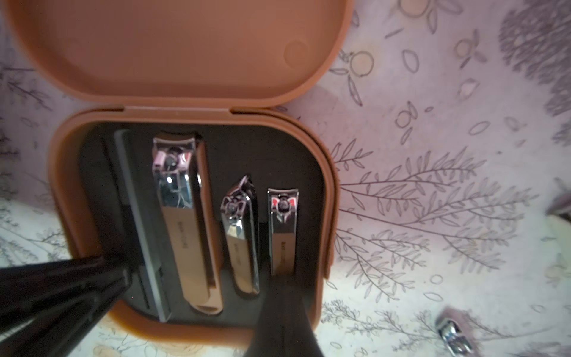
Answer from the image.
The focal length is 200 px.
Sorting detections by x ascending, would the grey nail file come after or before an object sitting exactly at the image centre?
before

If you tore the picture into two strips with a vertical tear separating the grey nail file from the slanted clipper at (240, 240), which strip would the grey nail file be on, the right or left strip?
left

If a gradient fades the image to black at its bottom edge, which of the black insert or the small clipper at (282, 229) would be dimmed more?
the small clipper

Dragging a cursor across the photo from the right edge to the left edge, which would it pass first, the large clipper at (182, 216) or the small clipper at (282, 229)?
the small clipper

If the photo were mistakenly rotated 180 degrees and then flipped left-to-right, which side of centre would the large clipper at (182, 216) be on, left or right?
left

If the photo were rotated 90 degrees clockwise, which would be further left: the black insert or the slanted clipper at (240, 240)?
the slanted clipper

